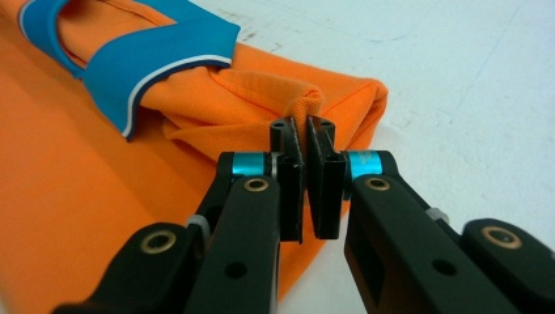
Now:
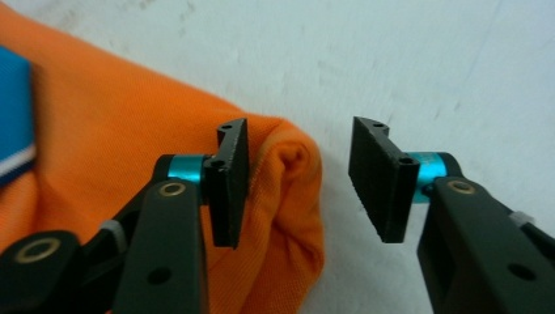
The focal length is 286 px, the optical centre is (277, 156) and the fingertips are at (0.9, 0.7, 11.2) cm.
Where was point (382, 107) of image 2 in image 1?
[404, 116]
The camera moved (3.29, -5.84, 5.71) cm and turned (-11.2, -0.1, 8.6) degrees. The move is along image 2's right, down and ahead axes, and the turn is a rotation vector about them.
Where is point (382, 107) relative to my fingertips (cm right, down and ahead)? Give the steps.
Match in image 1: (404, 116)
Lens distortion: small
Corrected for the turn = (404, 116) rotated by (11.2, 0.1, -8.6) degrees = (399, 37)
Parallax in y = 37 - 107 = -70 px
Pixels from centre = 37 - 156 = -119 px
Depth = (focal length * move down - pixels from centre * move ahead) / parallax = (286 * (-5.84) - (-119) * 5.71) / (-70) = (-1670.24 - (-679.49)) / (-70) = -990.75 / (-70) = 14.2 cm
Right of the camera = (x - centre x) * depth / focal length = (382 - 277) * 14.2 / 286 = 5.2 cm
Down from the camera = (y - centre y) * depth / focal length = (107 - 156) * 14.2 / 286 = -2.4 cm
Offset = (right, down, depth) - fingertips = (5.2, -2.4, 14.2) - (0.9, 0.7, 11.2) = (4.3, -3.1, 3.0) cm
Would the fingertips close on that exact spot? no
